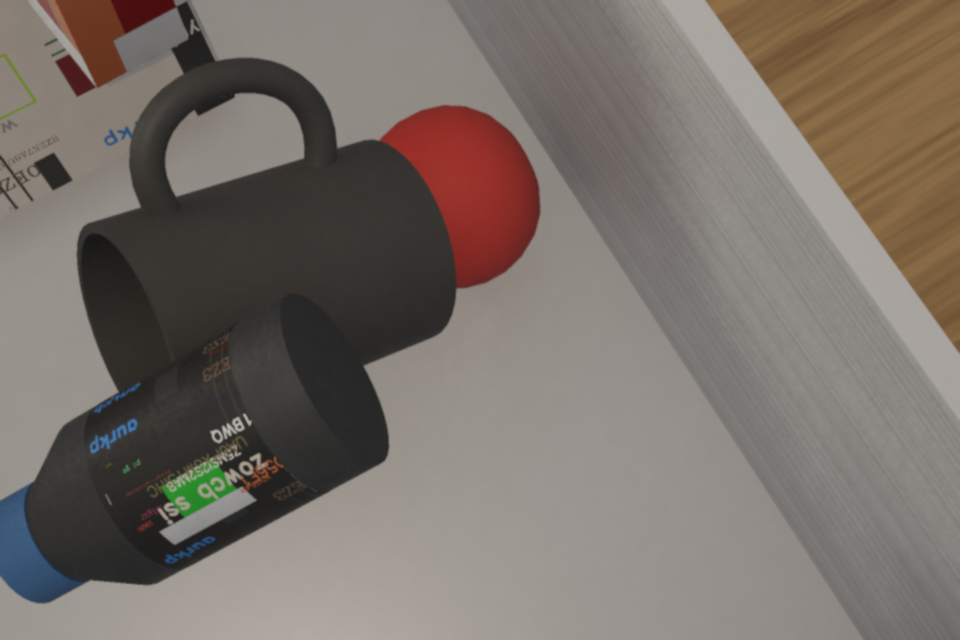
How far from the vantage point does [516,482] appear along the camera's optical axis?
447 mm

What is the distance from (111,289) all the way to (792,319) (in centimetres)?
20.3

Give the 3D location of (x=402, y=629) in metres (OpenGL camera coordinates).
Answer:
(-0.026, -0.105, -0.432)

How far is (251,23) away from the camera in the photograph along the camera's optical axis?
0.501 m

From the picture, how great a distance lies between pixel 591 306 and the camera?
0.466 m

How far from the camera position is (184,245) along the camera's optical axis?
34.6cm

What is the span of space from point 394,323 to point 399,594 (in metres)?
0.108

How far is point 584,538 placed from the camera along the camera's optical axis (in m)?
0.441

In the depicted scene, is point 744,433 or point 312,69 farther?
point 312,69

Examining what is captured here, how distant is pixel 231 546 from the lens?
0.441 metres

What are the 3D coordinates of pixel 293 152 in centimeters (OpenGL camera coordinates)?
(-7.1, 6.4, -48.4)

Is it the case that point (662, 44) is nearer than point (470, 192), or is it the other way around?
point (662, 44)

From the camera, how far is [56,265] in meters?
0.472

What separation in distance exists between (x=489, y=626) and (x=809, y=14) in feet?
0.882

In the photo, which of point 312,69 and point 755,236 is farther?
point 312,69

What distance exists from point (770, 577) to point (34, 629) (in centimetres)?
25.2

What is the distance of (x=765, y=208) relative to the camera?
32.1 cm
